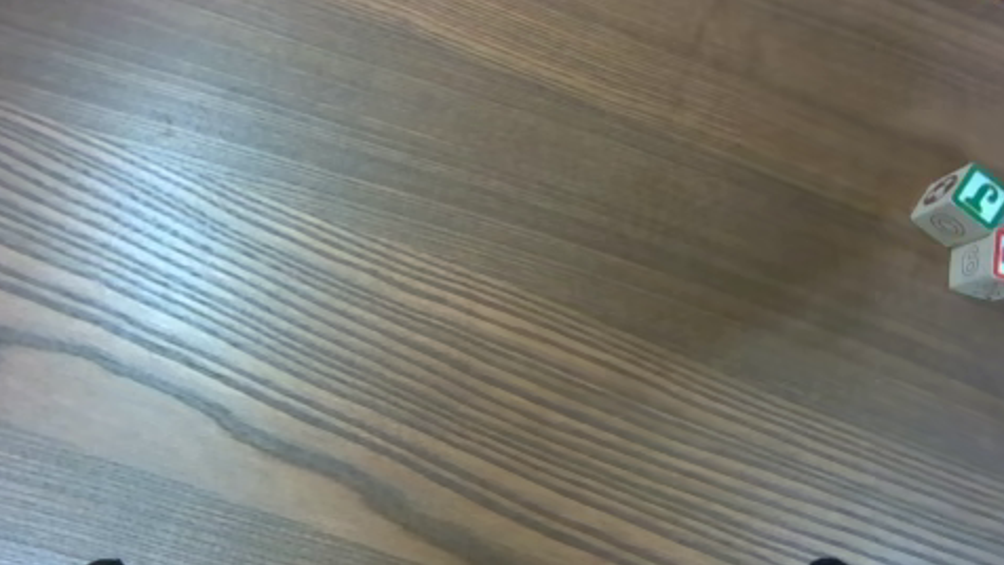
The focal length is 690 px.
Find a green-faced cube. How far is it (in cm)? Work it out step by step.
Pixel: (960, 213)
Edge pixels: (932, 183), (992, 230)
Apparent span = √((992 − 932)² + (230 − 183)²) = 76 px
True span ≈ 4.0 cm
Distance = focal length × true span ÷ apparent span = 690 × 4.0 ÷ 76 = 36.3 cm
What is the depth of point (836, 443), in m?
0.36
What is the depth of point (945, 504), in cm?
36.5
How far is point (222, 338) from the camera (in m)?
0.34
